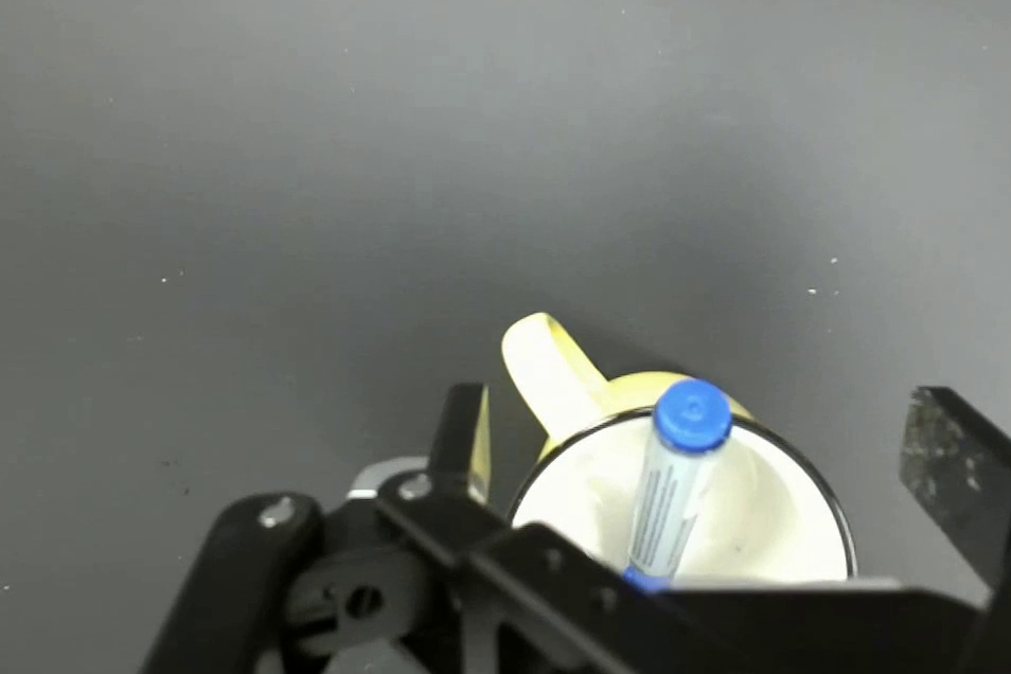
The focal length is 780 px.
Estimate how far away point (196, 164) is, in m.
0.29
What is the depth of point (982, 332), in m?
0.28
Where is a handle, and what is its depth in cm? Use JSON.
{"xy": [557, 378], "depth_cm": 21.7}
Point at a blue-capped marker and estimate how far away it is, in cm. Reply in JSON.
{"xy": [690, 433], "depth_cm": 18.0}
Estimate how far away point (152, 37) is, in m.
0.29
